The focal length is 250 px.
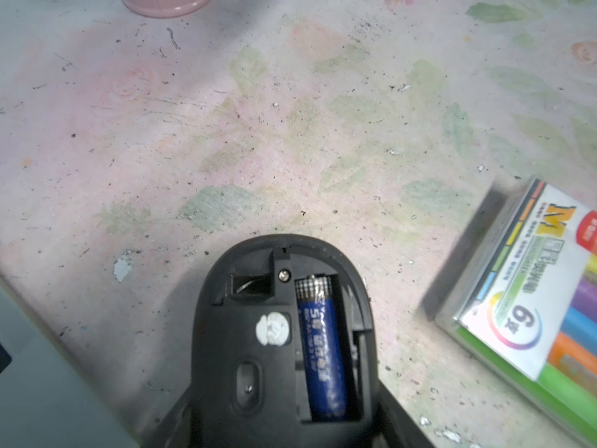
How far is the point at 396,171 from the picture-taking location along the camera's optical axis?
168 mm

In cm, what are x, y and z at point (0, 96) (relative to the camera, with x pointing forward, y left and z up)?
(17.2, 21.2, 8.5)

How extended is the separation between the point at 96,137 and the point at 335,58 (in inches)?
7.13

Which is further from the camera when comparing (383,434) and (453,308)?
(453,308)

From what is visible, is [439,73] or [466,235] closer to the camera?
[466,235]

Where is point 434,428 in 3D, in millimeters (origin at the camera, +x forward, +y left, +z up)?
(113, -62, -88)

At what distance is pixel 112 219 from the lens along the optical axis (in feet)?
0.46

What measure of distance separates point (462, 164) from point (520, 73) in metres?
0.10

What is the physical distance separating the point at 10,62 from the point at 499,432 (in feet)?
1.24

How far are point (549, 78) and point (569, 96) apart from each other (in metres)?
0.02

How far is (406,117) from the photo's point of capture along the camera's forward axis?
186 mm

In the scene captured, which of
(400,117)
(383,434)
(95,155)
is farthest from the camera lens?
(400,117)

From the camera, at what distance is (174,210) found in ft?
0.48

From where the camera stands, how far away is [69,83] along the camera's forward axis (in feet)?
0.59

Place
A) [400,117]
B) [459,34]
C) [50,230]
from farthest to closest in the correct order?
1. [459,34]
2. [400,117]
3. [50,230]

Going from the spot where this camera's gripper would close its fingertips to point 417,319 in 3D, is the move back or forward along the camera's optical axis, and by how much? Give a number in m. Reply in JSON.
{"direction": "forward", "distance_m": 0.040}

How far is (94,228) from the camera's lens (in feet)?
0.46

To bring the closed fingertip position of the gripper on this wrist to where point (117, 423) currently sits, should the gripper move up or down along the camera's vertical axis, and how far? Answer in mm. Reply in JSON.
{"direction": "down", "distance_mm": 28}

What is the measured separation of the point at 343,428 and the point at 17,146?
237 millimetres

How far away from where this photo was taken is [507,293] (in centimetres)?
12.2

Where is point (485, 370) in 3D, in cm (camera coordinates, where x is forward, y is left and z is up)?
(12.5, -9.2, -6.8)

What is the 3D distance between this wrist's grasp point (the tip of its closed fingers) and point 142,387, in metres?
0.07

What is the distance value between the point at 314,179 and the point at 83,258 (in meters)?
0.14

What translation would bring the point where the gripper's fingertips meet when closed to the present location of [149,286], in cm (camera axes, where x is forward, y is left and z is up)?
(3.7, 7.5, 2.5)

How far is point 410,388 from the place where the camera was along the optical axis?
11.9 cm

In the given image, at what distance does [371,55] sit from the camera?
0.688ft

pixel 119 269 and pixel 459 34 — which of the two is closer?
pixel 119 269
